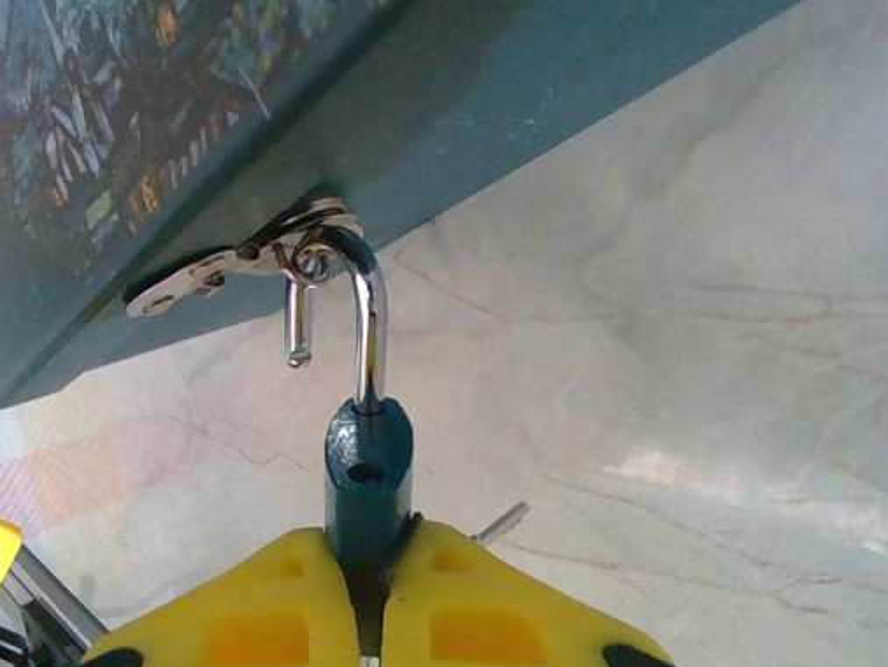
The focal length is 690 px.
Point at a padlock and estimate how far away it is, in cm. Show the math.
Pixel: (371, 427)
Edge pixels: (326, 446), (412, 430)
Size in the image = sqrt((412 - 326)^2 + (446 - 430)^2) = 87 px
True size ≈ 1.1 cm
Depth = focal length * true size / size in the image = 690 * 1.1 / 87 = 8.7 cm
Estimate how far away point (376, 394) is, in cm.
9.0
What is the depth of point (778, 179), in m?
0.095
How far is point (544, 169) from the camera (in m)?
0.121
